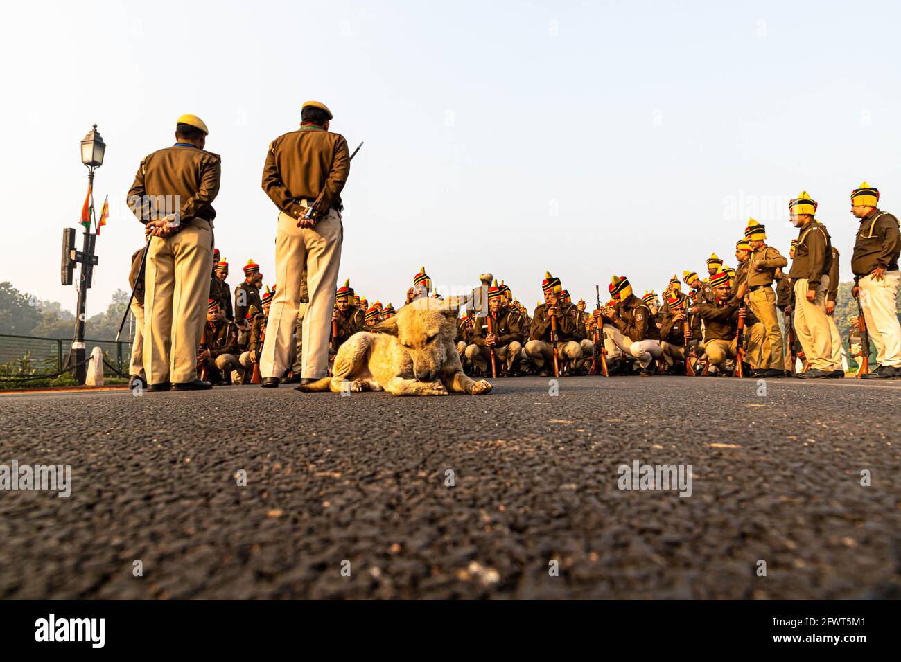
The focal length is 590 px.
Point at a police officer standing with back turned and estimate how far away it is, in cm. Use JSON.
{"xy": [305, 239], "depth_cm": 345.5}
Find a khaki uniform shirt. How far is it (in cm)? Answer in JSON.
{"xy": [176, 185], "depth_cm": 356.8}
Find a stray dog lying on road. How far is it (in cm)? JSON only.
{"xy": [404, 356], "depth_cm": 302.7}
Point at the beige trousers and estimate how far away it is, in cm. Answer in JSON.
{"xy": [288, 293], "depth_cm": 346.2}
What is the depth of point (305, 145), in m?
3.578
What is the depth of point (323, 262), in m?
3.465
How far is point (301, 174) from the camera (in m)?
3.545
